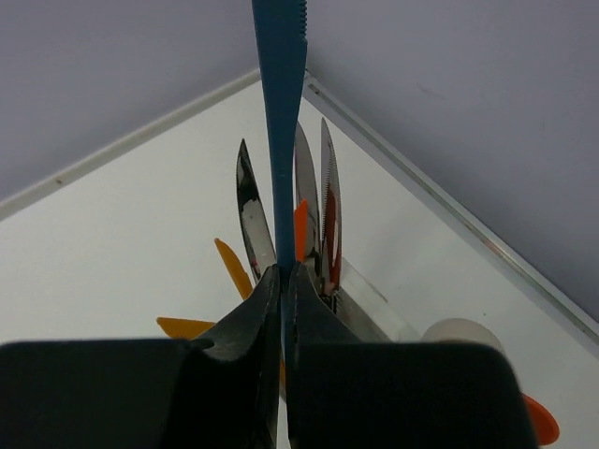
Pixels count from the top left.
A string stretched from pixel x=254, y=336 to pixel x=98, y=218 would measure 0.443 meters.
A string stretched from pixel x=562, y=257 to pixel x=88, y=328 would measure 0.499 meters.
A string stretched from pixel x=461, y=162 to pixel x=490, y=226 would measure 0.086 meters.
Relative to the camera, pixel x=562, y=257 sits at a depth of 0.380 meters.
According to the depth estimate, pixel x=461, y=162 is 0.430 meters from the camera.
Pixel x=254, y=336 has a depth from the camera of 0.080 meters.
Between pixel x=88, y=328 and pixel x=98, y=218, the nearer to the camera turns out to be pixel x=88, y=328.
